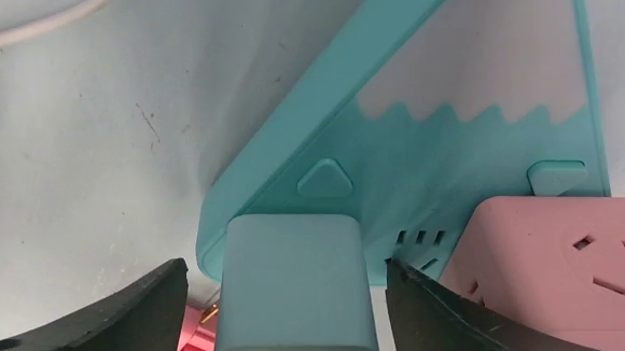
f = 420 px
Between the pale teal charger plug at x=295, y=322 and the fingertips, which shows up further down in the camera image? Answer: the pale teal charger plug at x=295, y=322
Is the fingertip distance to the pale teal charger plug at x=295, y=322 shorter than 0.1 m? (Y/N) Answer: Y
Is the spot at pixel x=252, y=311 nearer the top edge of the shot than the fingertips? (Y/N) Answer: N
